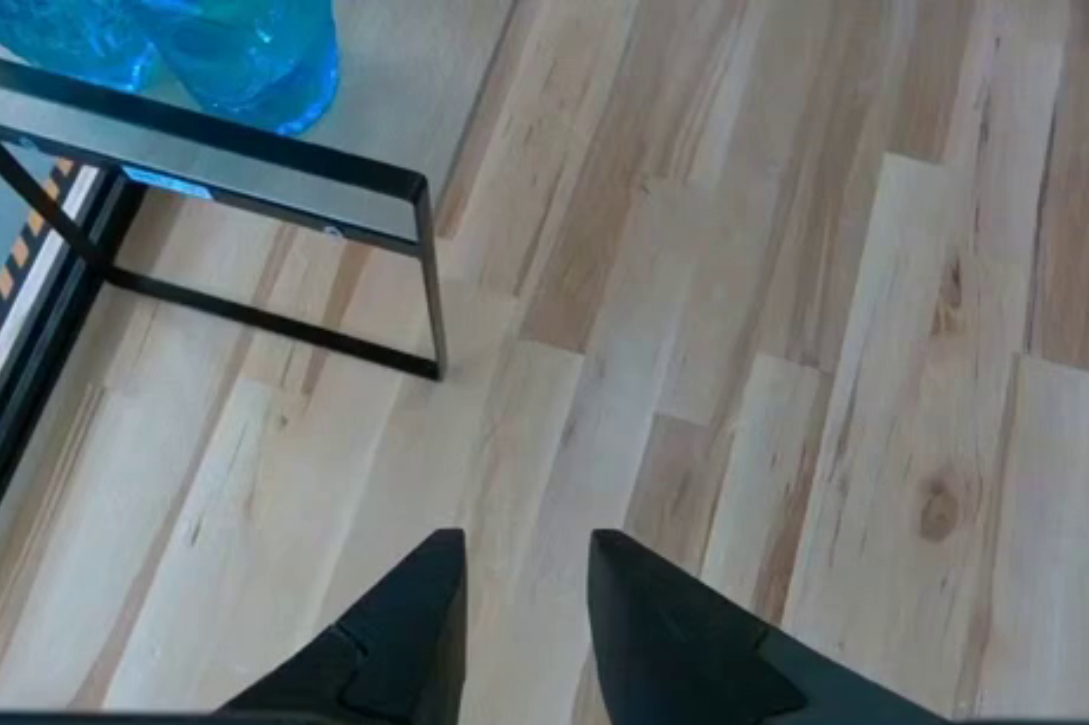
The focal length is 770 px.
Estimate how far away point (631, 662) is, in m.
0.09
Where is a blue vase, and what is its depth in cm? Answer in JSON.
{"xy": [244, 48], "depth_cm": 23.9}
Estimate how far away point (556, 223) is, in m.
0.44
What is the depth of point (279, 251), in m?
0.44
